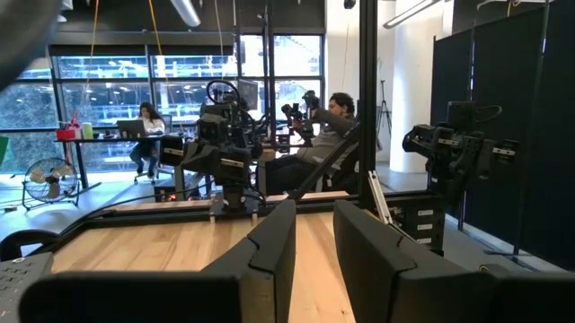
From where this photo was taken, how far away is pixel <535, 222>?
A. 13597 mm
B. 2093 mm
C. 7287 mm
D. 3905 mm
B

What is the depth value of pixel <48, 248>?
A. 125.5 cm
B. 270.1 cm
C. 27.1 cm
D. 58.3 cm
D

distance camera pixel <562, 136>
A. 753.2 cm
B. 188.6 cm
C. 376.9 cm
B

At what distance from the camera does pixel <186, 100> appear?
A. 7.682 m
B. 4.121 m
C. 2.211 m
B

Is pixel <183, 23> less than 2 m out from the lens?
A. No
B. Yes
A

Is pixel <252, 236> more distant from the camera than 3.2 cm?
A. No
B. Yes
B

